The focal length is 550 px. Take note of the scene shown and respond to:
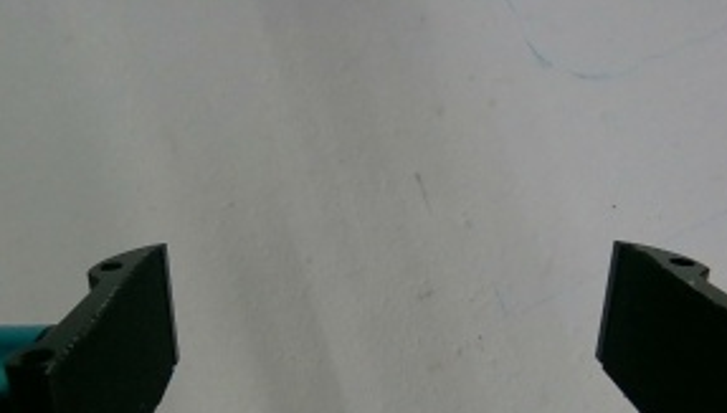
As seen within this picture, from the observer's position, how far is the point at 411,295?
207 mm

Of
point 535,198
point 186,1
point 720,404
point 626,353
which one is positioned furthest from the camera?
point 535,198

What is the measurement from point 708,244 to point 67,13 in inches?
10.50

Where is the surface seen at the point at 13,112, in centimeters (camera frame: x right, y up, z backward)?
(-12.0, 3.2, -18.3)

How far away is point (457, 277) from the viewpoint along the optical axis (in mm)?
212

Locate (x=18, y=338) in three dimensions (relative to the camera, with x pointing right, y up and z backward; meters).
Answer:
(-0.048, -0.018, -0.073)

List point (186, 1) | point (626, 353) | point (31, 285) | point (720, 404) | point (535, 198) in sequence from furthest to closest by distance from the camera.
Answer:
point (535, 198)
point (186, 1)
point (31, 285)
point (626, 353)
point (720, 404)

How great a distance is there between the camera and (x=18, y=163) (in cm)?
18.1

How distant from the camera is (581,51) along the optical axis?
234 mm

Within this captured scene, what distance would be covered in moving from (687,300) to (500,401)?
14.1 cm

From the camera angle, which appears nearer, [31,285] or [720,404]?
[720,404]

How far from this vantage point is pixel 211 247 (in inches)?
7.59

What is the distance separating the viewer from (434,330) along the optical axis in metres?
0.208

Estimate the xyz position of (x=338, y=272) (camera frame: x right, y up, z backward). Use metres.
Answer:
(-0.010, -0.024, -0.202)

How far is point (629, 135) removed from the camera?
0.772ft

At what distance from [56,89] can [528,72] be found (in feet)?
0.581

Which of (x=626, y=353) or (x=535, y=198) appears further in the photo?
(x=535, y=198)

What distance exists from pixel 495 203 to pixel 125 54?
0.148m

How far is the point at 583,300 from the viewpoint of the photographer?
223 mm

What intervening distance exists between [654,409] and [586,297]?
141 mm

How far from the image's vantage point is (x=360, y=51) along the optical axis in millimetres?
213

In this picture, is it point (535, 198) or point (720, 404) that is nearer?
point (720, 404)
